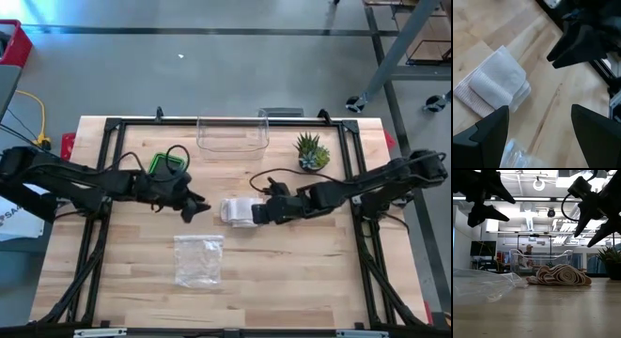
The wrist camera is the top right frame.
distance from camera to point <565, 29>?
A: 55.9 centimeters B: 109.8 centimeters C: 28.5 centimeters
C
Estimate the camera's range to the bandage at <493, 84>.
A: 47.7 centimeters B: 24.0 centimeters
B
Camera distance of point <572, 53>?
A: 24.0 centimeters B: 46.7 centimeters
A
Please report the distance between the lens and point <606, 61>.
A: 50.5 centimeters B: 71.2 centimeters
B
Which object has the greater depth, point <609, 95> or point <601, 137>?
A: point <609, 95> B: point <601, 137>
A
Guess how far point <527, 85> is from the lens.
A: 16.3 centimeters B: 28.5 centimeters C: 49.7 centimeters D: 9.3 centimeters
B
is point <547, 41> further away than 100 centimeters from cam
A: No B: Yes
A
